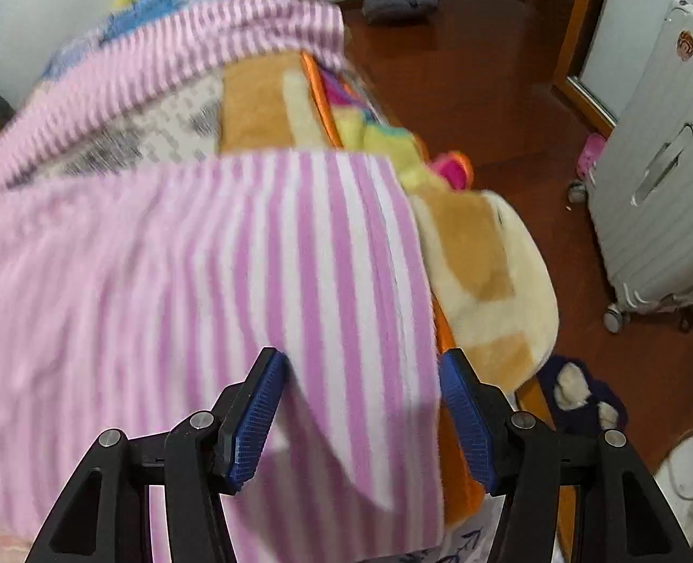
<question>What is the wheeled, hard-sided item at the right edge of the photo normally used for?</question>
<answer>It looks like a suitcase, which is used for carrying clothes and belongings when travelling.</answer>
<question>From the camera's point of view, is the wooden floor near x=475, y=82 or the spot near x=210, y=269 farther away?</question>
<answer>the wooden floor</answer>
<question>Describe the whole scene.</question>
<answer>A black gripper with blue pads is held over a bed covered with a pink-and-white striped cloth and several colourful blankets. Beside the bed is a reddish-brown wooden floor. A pale wheeled suitcase stands on the right, and a dark item with pale patches lies on the floor near the bed.</answer>
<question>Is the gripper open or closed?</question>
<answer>It is open.</answer>
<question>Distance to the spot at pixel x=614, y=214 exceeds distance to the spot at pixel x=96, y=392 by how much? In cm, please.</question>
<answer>approximately 37.9 cm</answer>
